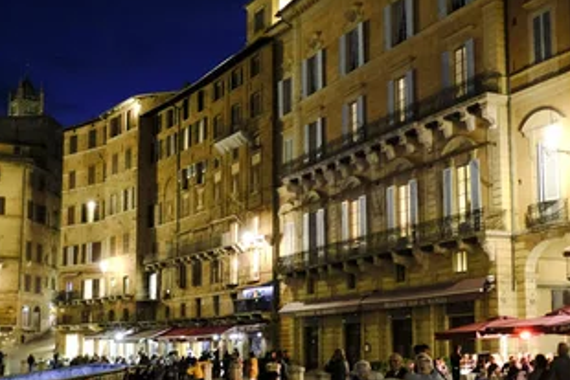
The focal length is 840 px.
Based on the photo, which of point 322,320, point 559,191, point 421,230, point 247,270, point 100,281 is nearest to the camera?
point 559,191

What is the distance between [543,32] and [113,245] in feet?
116

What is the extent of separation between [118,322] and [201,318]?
9.88m

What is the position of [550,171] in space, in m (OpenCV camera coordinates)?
(8.29, -0.55, 26.53)

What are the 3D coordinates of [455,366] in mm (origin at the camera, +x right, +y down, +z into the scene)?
(4794, 4975, 23416)

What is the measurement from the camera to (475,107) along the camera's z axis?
28.6m

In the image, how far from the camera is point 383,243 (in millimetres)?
32748

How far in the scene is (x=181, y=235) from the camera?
49316 millimetres

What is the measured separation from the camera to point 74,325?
56544mm

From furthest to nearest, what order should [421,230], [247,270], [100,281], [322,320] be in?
[100,281]
[247,270]
[322,320]
[421,230]

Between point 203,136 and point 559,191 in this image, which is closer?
point 559,191

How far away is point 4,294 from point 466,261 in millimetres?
41541

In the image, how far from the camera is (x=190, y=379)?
1183 inches

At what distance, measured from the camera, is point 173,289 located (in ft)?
163

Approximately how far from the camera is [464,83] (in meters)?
29.3

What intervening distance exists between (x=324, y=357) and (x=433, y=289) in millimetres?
8410

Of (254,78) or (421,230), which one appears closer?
(421,230)

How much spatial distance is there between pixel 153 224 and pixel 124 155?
593 centimetres

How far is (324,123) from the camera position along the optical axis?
3859cm

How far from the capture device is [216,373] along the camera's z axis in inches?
1300

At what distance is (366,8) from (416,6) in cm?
344

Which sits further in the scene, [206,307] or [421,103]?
[206,307]

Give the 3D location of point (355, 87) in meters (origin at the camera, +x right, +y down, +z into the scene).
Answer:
(3.02, -4.37, 36.41)
